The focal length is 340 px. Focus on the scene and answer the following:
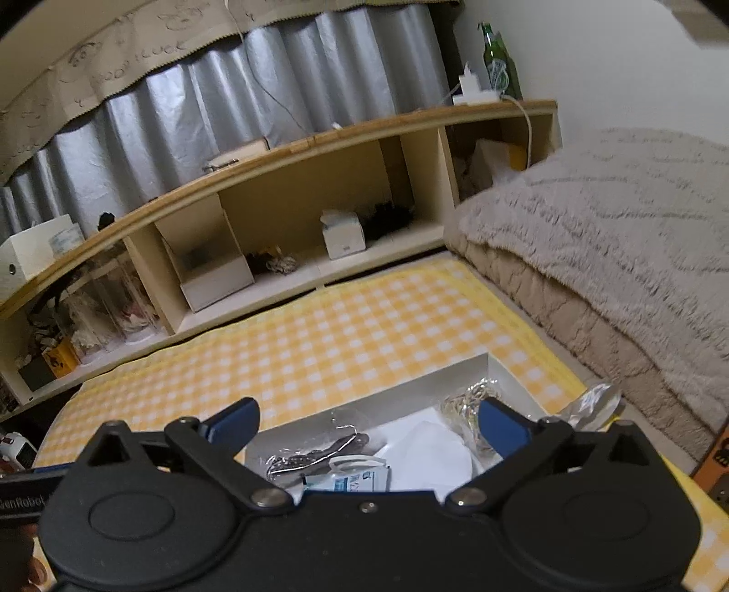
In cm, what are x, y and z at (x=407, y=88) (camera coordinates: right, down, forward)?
(10.5, -68.0, 84.6)

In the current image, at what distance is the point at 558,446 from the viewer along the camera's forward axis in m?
0.072

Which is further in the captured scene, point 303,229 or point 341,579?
point 303,229

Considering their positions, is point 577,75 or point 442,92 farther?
point 442,92

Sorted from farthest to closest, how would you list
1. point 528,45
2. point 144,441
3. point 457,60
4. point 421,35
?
point 457,60 → point 421,35 → point 528,45 → point 144,441

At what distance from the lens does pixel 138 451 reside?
2.54 inches

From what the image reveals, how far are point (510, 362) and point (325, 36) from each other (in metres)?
0.956

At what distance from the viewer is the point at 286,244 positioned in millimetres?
889

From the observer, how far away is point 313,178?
84.0 centimetres

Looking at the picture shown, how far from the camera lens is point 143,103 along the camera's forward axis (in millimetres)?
656

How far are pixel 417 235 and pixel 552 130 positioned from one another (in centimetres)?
47.2

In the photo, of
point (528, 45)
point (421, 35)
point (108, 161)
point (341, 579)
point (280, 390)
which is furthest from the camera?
point (421, 35)

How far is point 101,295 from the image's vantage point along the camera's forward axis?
68.1 centimetres

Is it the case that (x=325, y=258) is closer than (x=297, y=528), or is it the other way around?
(x=297, y=528)

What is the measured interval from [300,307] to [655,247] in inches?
24.10

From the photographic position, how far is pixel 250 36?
2.144 feet

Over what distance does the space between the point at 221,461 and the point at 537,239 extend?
0.477 meters

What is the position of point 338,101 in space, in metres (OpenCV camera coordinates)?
(-0.098, -0.616, 0.831)

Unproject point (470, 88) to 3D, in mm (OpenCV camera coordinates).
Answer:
(235, -544, 652)

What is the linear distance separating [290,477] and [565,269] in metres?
0.425

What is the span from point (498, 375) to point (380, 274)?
41.0cm

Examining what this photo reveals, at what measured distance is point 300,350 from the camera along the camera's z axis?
56.4 centimetres

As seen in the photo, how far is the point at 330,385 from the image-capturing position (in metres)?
0.484
